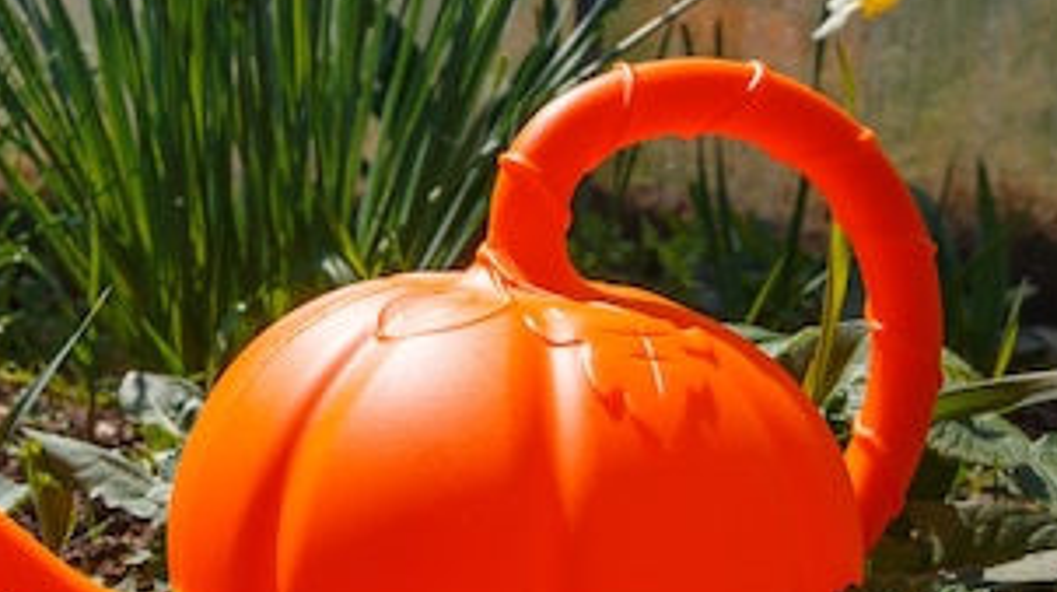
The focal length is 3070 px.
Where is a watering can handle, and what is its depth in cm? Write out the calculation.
Position in the image: (789, 145)
Edges: (565, 96), (939, 359)
Size in the image = sqrt((939 - 565)**2 + (359 - 96)**2) = 457 px
Real size ~ 11.4 cm
Distance = focal length * real size / size in the image = 3070 * 11.4 / 457 = 76.6 cm
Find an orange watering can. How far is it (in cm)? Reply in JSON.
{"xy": [397, 481], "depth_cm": 71.9}
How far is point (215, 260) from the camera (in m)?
1.079
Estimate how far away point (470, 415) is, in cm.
72.0
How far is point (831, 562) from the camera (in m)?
0.734
